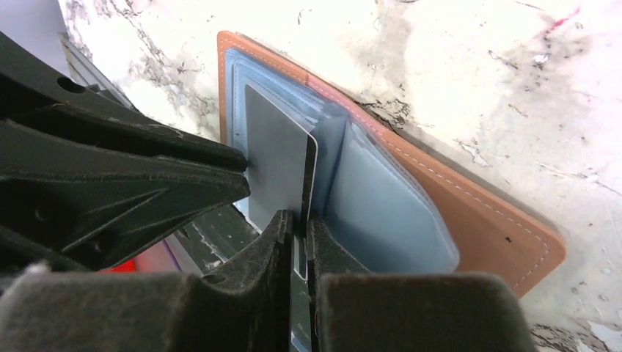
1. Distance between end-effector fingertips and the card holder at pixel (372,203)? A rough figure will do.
4cm
